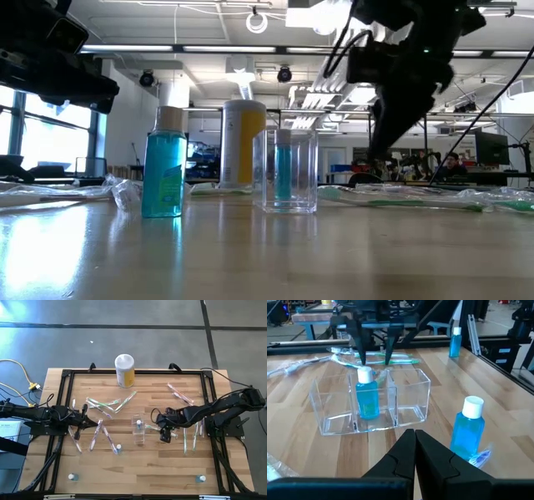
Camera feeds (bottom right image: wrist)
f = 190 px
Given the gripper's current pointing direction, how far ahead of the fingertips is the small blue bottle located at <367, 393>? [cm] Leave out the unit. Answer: 22.6
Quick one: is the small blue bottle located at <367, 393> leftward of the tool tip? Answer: Yes.
